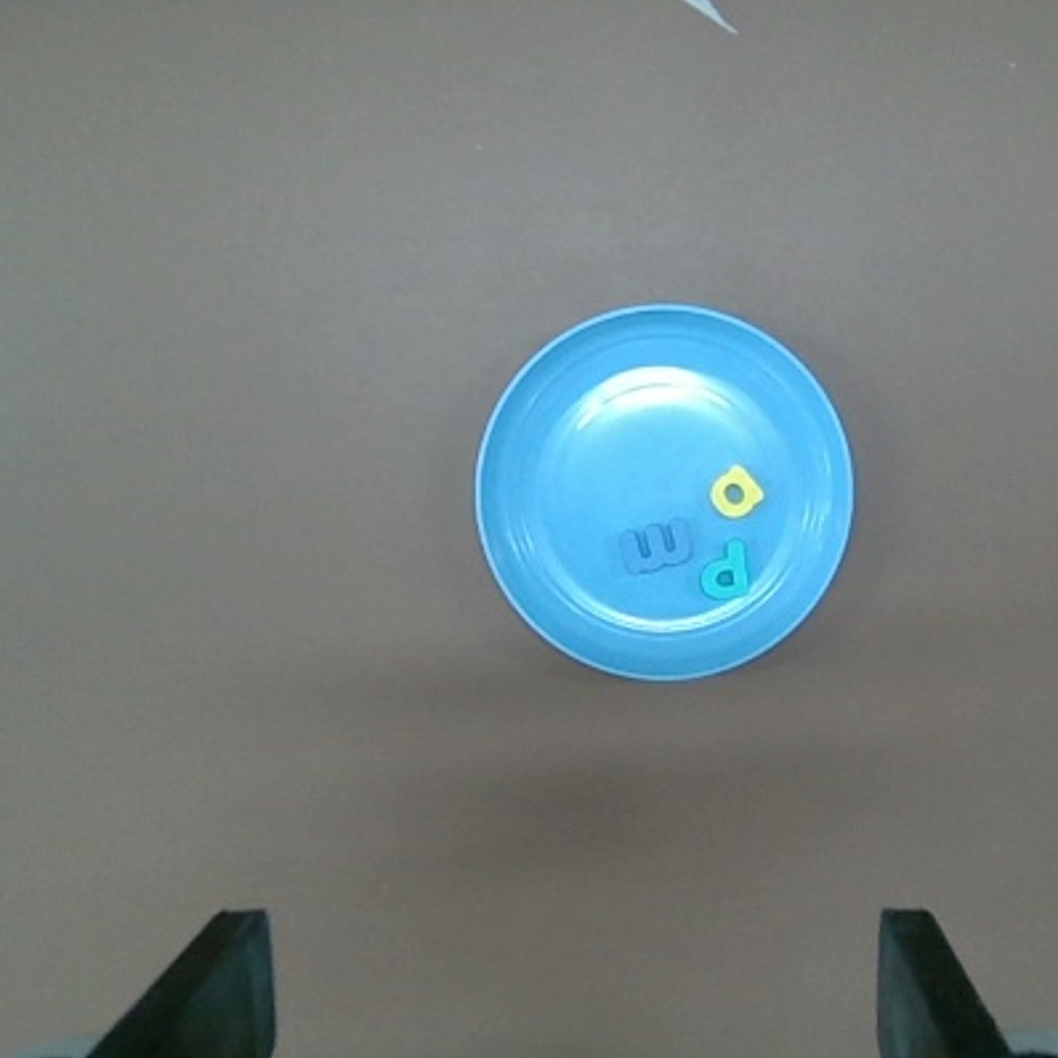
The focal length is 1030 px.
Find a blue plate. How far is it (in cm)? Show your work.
Position in the image: (663, 471)
Edge pixels: (477, 493), (851, 493)
Apparent span = 851 − 477 = 374 px
Actual span ≈ 19.6 cm
Depth = focal length × actual span ÷ apparent span = 1030 × 19.6 ÷ 374 = 54.0 cm
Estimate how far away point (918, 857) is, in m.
0.59
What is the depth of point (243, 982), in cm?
13.9
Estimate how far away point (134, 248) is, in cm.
54.5
